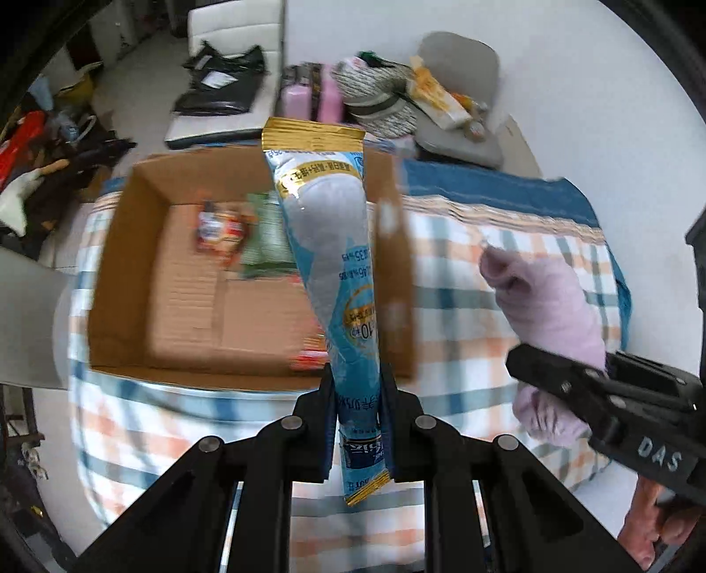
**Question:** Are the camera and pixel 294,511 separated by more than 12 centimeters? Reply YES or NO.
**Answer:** YES

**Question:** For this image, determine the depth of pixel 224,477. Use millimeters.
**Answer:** 58 millimeters

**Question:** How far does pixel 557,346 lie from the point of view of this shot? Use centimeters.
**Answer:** 10.3 centimeters

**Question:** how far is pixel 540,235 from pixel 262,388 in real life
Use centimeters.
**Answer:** 53.7 centimeters

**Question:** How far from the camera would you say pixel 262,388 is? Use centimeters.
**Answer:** 22.4 centimeters

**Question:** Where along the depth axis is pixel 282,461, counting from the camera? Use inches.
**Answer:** 2.4 inches

